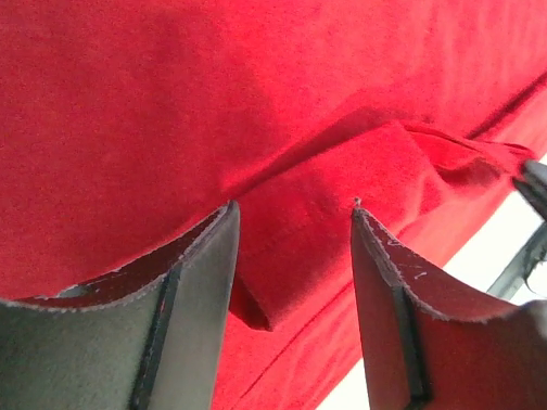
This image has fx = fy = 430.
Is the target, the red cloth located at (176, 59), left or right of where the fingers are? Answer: left
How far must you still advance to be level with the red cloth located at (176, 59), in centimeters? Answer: Something like 2.1 cm.
